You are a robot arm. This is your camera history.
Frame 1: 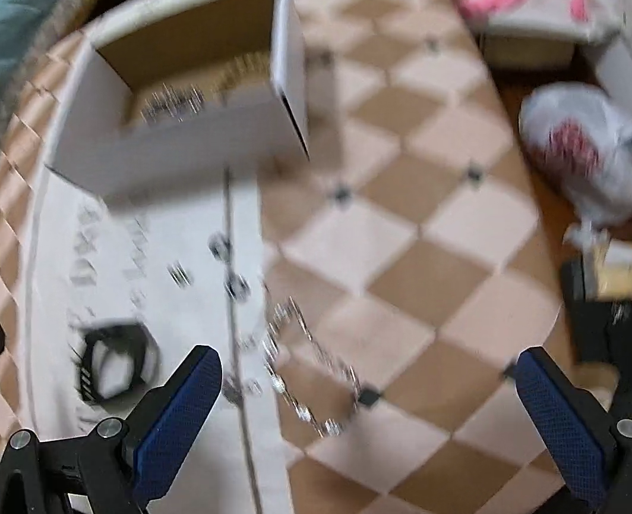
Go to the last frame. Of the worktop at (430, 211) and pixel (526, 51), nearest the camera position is the worktop at (430, 211).
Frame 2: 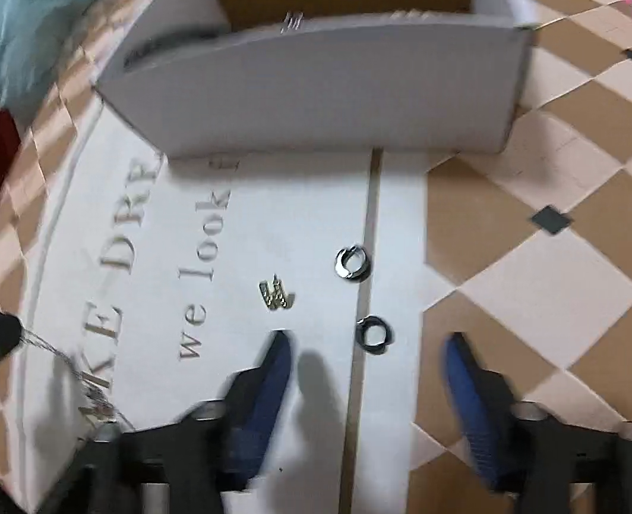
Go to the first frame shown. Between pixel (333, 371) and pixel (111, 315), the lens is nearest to pixel (333, 371).
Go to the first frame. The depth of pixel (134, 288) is 0.242m.
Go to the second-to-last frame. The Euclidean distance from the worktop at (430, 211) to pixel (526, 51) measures 0.649m.
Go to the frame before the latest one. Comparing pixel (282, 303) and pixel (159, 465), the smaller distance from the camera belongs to pixel (159, 465).
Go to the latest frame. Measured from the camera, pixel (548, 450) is 0.056m away.
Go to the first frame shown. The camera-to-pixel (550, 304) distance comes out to 0.181m.
